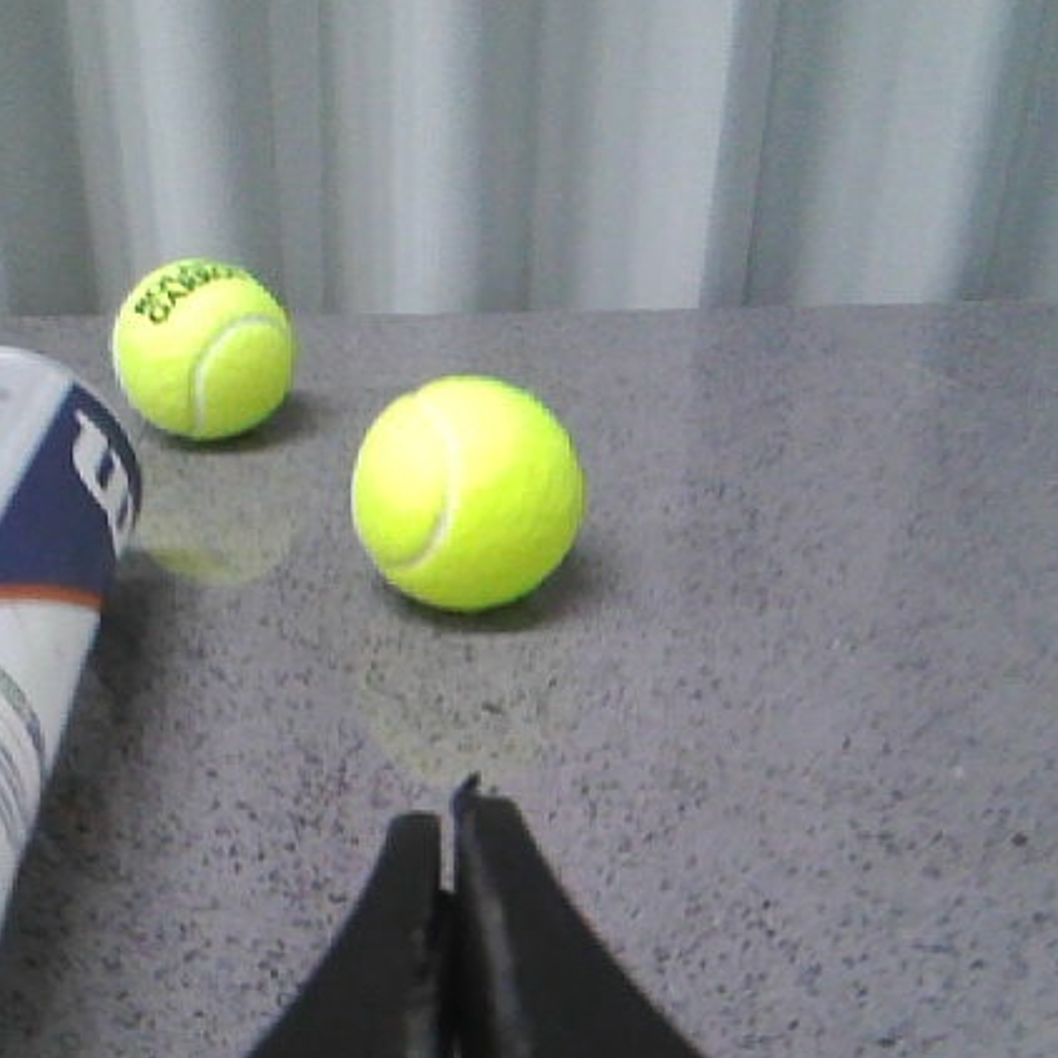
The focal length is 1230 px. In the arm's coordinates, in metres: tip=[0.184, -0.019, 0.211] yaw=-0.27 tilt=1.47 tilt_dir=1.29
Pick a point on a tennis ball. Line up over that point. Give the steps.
Tennis ball: at (467, 475)
Spot straight below the gripper: below the image
Offset right in the image ≈ 0.007 m
Offset up in the image ≈ 0.216 m
Image right, in the arm's axes = (cos(yaw), sin(yaw)) = (cos(-0.27), sin(-0.27)) = (0.964, -0.267)
Image up, in the arm's axes = (-sin(yaw), cos(yaw)) = (0.267, 0.964)
Move = offset right × image right + offset up × image up = 0.007 × (0.964, -0.267) + 0.216 × (0.267, 0.964) = (0.064, 0.206) m
Target = tip + move = (0.184, -0.019) + (0.064, 0.206) = (0.248, 0.187) m
Length of the move = √(0.064² + 0.206²) = 0.216 m
Already lined up (within 0.02 m)? 0.216 ≥ 0.02, so no
